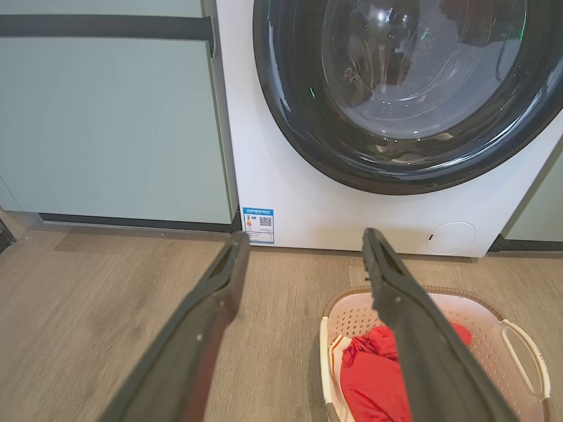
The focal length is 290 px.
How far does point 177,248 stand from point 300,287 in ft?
1.089

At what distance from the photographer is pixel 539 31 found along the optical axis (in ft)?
1.138

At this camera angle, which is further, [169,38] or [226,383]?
[226,383]

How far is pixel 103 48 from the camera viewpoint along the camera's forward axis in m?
0.463

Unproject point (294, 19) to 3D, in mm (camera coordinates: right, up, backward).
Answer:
(18, 262, -383)

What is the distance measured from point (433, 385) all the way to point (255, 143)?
51.2 centimetres

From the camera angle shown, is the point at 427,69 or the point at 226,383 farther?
the point at 226,383

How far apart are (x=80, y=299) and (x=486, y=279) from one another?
3.073 feet

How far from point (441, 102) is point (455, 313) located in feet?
1.212

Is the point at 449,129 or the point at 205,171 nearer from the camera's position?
the point at 449,129

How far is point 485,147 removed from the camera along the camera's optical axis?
1.476 feet

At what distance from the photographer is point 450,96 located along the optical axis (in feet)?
1.485

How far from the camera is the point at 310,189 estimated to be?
588 mm

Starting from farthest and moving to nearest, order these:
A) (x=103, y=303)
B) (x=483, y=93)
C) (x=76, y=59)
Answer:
(x=103, y=303), (x=76, y=59), (x=483, y=93)

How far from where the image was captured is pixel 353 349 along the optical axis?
491 mm

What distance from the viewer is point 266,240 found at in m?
0.703

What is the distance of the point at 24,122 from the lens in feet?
1.873

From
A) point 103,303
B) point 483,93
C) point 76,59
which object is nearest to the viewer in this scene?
point 483,93

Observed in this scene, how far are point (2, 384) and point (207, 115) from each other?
58.8 cm

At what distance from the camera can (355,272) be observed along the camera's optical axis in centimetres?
68.1

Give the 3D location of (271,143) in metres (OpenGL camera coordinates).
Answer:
(-0.017, 0.124, -0.531)

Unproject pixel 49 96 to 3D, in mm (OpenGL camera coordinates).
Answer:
(-408, 202, -530)

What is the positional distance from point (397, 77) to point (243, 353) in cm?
55.8
